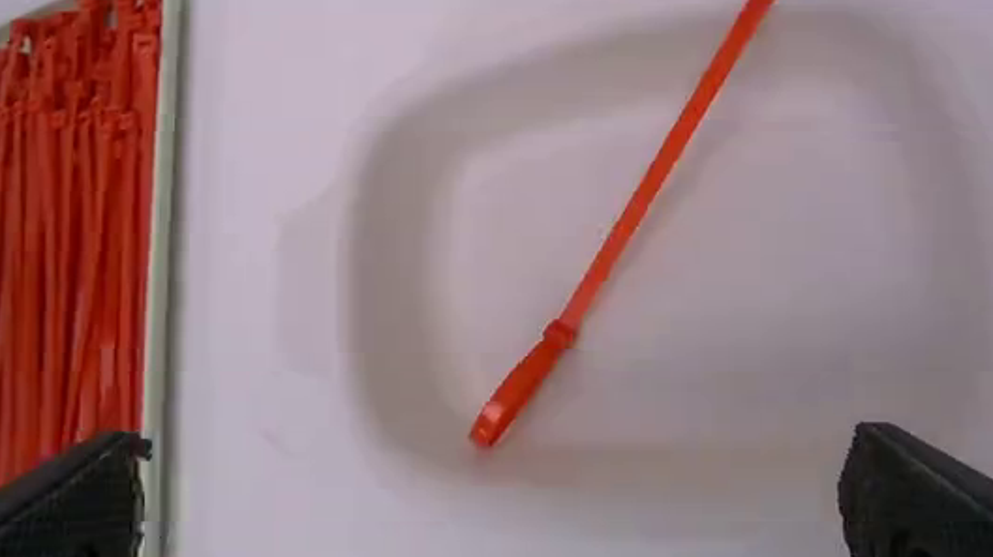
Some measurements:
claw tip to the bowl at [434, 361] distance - 16.6 cm
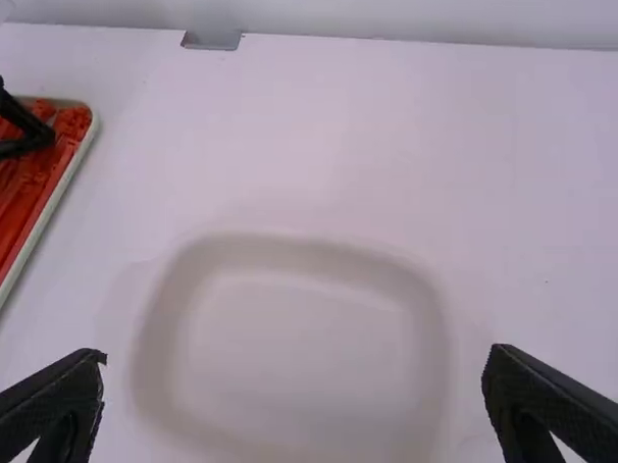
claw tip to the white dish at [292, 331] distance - 18.1 cm
